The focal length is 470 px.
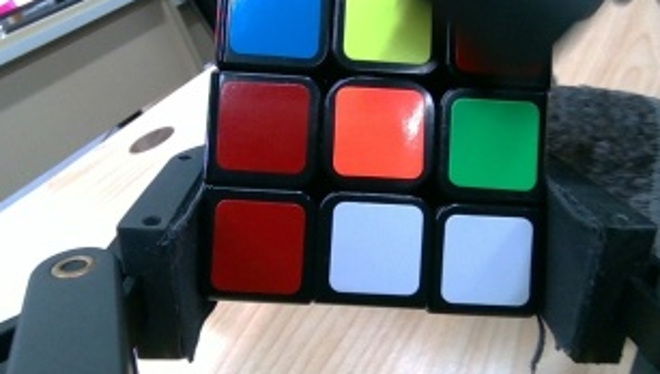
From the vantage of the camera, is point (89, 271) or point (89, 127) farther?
point (89, 127)

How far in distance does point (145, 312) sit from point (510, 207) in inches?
2.55

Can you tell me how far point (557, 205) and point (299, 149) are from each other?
46mm

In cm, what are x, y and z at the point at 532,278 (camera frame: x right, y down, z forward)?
(3.6, 1.6, 8.5)

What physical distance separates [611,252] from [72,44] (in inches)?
68.45

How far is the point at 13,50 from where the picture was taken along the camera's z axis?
4.381 feet

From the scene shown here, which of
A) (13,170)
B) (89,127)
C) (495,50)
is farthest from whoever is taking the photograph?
(89,127)

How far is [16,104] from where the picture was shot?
1373 mm

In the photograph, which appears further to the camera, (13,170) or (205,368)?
(13,170)

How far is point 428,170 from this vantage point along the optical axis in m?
0.085

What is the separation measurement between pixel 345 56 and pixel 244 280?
0.045m

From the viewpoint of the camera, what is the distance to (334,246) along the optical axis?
8.5cm

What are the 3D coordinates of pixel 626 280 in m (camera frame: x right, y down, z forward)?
(0.045, 0.014, 0.072)

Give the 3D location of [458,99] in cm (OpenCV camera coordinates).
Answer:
(2.3, -1.6, 8.4)

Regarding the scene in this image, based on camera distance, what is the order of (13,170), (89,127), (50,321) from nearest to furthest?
(50,321) < (13,170) < (89,127)

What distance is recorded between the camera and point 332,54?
3.34 inches

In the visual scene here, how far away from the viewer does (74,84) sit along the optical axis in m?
1.509

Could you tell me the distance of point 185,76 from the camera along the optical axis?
1.852 metres

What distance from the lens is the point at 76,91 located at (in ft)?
4.973

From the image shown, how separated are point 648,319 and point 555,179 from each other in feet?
0.090

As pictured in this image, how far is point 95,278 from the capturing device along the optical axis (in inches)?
2.62

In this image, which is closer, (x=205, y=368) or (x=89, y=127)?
(x=205, y=368)
